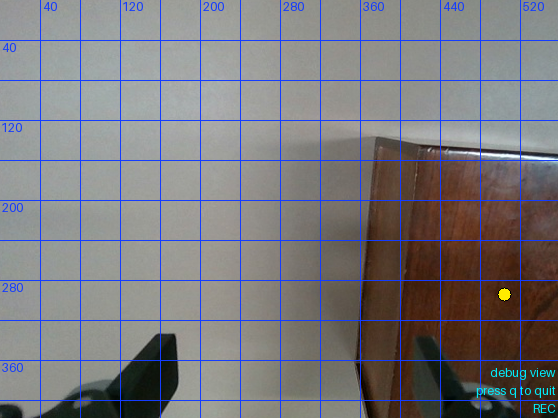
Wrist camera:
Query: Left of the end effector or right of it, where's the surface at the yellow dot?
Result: right
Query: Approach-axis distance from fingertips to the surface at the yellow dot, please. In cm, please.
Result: roughly 20.3 centimeters
